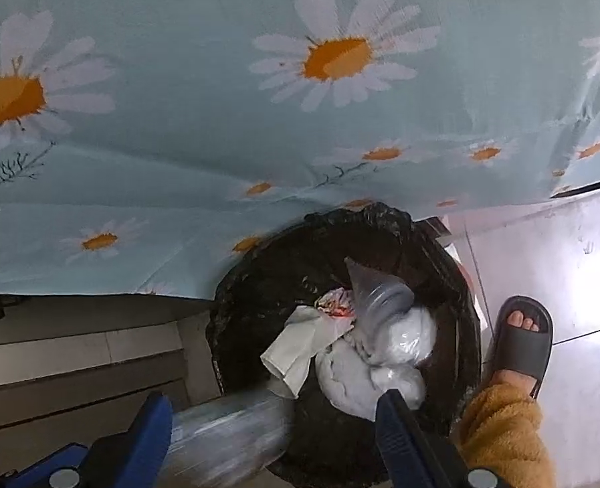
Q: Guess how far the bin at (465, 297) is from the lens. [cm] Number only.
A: 28.5
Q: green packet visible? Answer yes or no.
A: no
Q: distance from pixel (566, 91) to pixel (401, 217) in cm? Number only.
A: 17.5
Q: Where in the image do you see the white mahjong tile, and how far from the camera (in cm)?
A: white mahjong tile not found
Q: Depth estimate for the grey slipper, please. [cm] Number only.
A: 65.9
